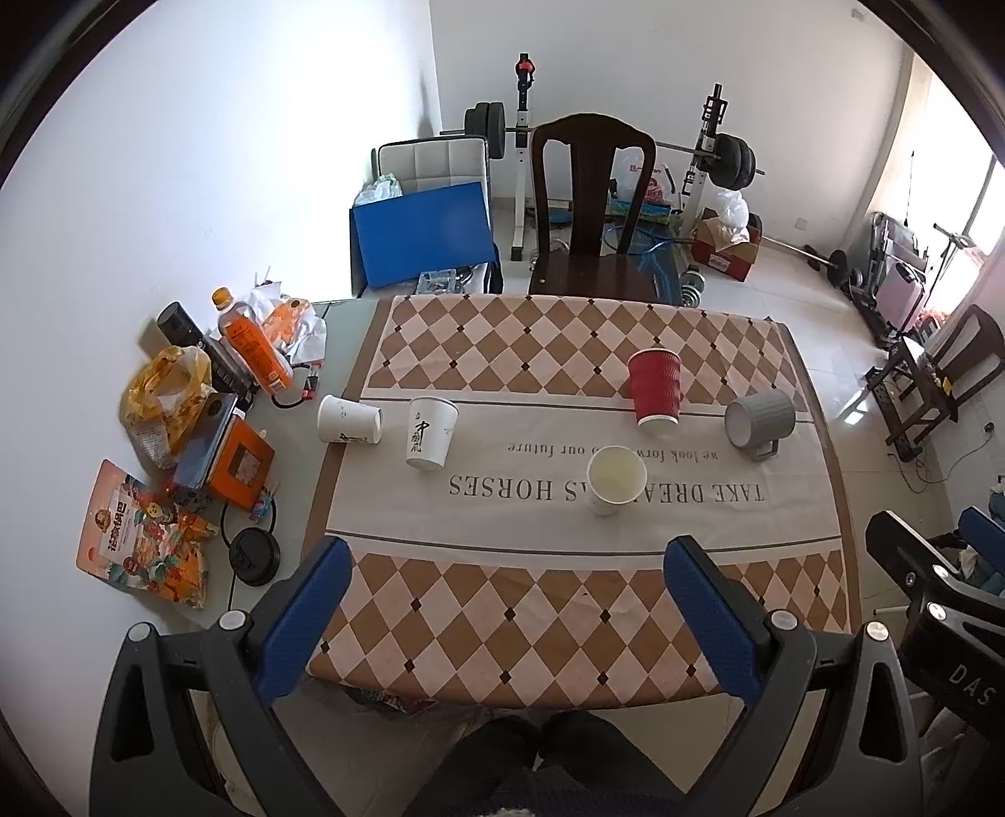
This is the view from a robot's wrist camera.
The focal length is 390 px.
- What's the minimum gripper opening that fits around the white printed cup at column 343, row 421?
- 0.061 m.
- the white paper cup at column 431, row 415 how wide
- 0.061 m.
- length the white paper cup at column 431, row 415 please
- 0.102 m.
